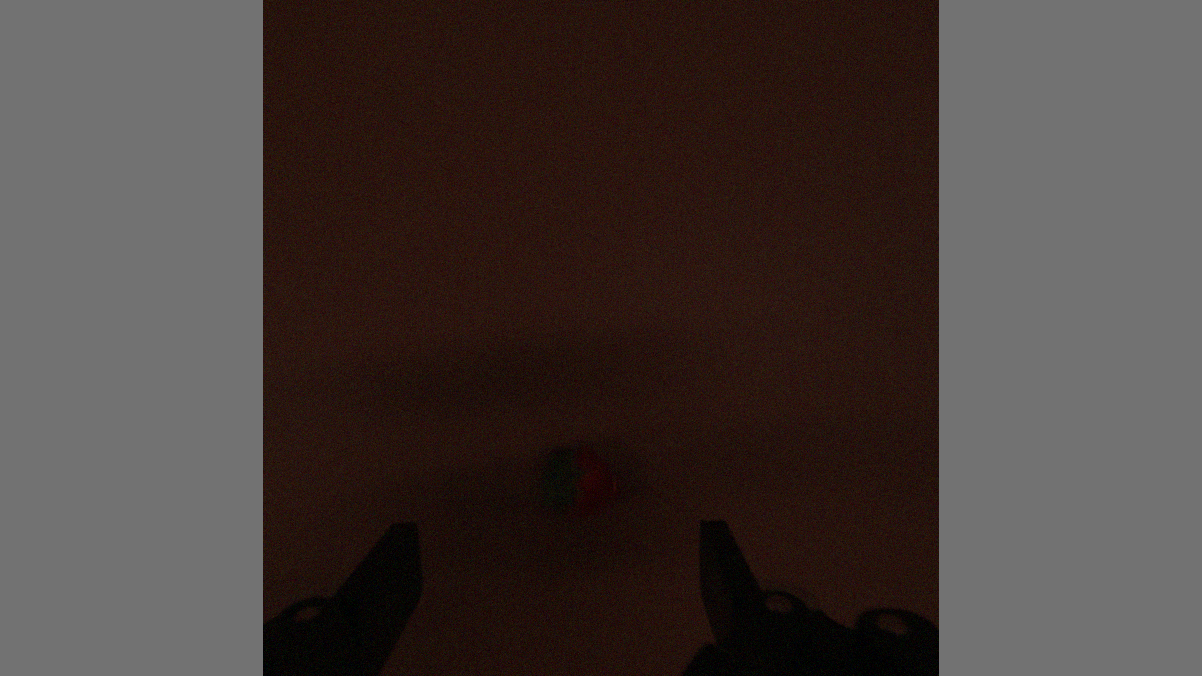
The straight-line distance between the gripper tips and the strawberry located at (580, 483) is 85mm.
